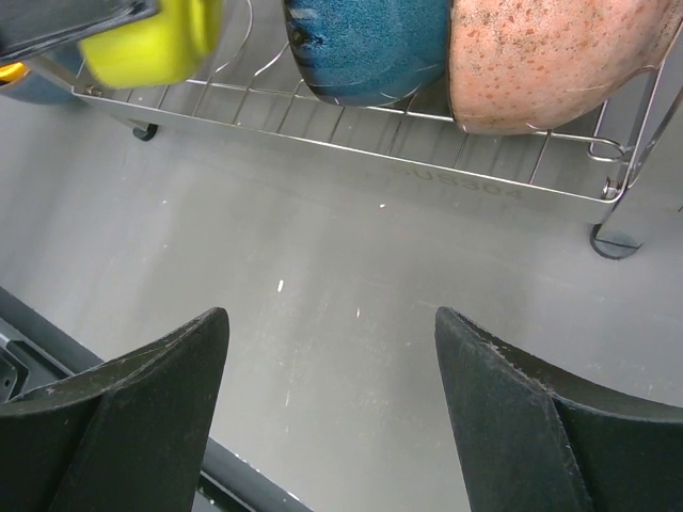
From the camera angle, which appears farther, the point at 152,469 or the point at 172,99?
the point at 172,99

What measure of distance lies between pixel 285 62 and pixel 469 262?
21.9 centimetres

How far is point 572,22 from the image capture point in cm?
12.0

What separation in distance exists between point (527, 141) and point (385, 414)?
0.18 meters

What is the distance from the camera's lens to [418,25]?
16.5 centimetres

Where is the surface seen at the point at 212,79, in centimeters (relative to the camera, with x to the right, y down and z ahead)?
(-11.3, -15.8, 36.5)

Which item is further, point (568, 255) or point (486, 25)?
point (568, 255)

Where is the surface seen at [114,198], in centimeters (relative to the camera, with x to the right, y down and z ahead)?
(-21.0, -5.6, 38.6)

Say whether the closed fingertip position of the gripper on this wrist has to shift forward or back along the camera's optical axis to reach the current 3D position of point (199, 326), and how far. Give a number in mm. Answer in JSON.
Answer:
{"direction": "back", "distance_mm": 30}

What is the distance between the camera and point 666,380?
0.659 feet

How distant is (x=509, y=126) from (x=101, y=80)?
21.2 centimetres

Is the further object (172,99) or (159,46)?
(172,99)

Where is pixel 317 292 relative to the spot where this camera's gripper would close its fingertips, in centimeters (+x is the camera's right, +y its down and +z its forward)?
(-1.2, 0.2, 13.5)

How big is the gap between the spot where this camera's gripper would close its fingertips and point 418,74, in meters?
0.12

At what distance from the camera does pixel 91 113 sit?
42.5 centimetres

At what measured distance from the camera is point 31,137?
46.2 cm

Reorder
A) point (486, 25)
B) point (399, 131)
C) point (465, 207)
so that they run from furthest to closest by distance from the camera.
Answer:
point (399, 131) > point (465, 207) > point (486, 25)

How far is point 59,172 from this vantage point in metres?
0.43

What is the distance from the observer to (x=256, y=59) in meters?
0.35

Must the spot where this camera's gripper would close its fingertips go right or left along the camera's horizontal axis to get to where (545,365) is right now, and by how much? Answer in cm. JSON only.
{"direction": "right", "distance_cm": 5.0}

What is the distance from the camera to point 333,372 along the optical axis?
0.880 feet

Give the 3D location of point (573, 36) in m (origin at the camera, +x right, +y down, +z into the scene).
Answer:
(0.069, -0.066, 0.122)

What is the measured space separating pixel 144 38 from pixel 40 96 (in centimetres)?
25.7

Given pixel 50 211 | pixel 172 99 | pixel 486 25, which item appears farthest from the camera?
pixel 50 211

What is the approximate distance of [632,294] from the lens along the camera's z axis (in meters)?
0.21

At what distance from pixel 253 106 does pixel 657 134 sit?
0.29 m

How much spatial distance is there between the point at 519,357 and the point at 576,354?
0.15 m
